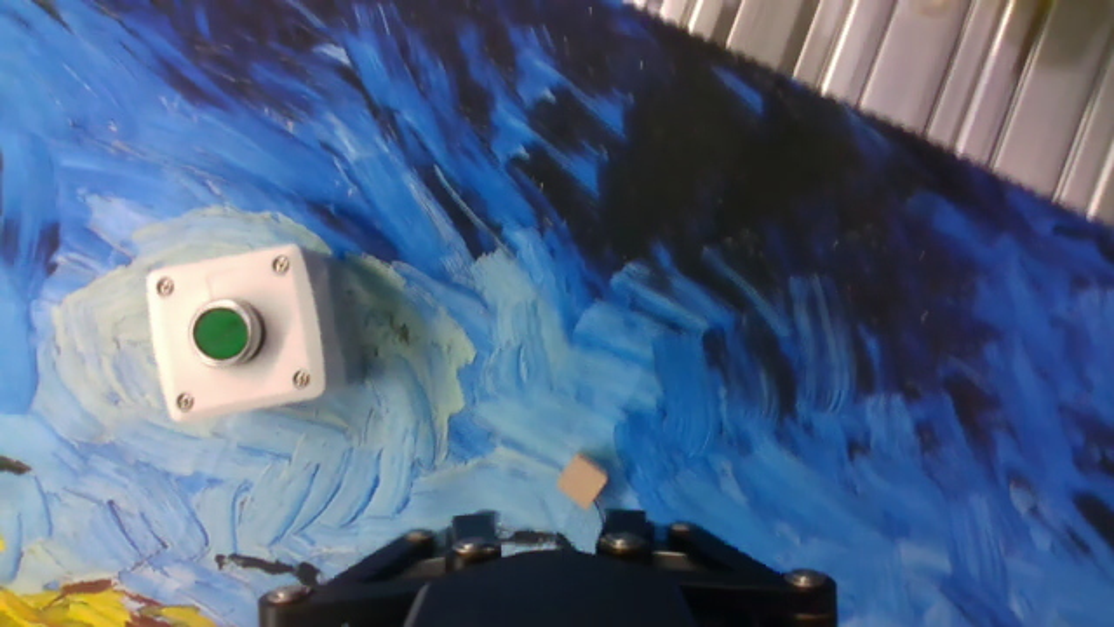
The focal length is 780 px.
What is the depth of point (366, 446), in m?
0.410
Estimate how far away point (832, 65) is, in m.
0.416
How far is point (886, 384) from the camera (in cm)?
41.1
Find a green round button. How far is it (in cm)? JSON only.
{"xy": [221, 324], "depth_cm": 33.1}
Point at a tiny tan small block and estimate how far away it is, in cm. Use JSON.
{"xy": [582, 481], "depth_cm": 39.5}
